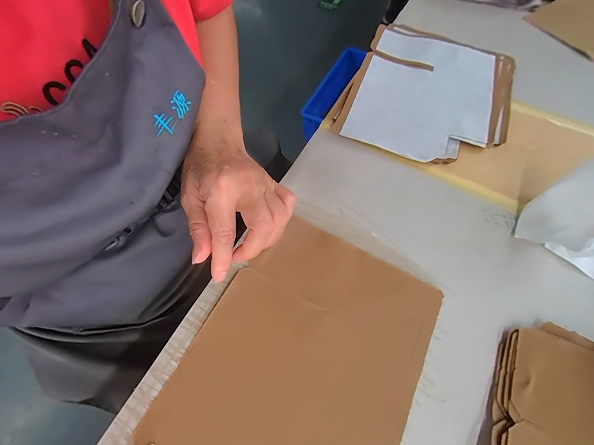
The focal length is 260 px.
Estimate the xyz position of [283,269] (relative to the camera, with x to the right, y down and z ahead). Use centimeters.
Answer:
(-1.4, 4.8, 26.7)

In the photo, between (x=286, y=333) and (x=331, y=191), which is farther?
(x=331, y=191)

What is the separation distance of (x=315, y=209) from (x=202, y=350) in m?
0.181

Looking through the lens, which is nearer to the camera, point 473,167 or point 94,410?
point 473,167

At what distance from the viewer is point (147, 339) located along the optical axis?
331mm

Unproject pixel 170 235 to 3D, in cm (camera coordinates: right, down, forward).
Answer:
(-13.0, 1.4, 26.6)

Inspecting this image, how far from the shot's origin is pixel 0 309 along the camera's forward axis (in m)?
0.245

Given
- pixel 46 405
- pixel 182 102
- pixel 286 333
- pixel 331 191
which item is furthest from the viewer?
pixel 46 405

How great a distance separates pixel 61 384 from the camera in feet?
1.029

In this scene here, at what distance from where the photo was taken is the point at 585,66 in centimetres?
37.6

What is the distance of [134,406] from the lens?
221 mm

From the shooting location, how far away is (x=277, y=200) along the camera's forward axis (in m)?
0.225

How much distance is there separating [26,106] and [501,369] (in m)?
0.390

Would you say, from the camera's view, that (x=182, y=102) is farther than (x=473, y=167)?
No

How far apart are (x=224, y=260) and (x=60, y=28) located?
170 mm

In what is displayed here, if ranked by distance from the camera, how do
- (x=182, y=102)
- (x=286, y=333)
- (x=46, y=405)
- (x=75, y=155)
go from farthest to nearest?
1. (x=46, y=405)
2. (x=286, y=333)
3. (x=182, y=102)
4. (x=75, y=155)

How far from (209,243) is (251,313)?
8.5cm

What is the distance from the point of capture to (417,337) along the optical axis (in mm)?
241

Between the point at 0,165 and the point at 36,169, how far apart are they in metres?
0.015

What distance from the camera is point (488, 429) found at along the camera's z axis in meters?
0.208

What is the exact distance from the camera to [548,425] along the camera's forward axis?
20.0cm

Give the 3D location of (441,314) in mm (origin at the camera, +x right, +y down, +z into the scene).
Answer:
(140, 89, 249)

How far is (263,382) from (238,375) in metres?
0.024
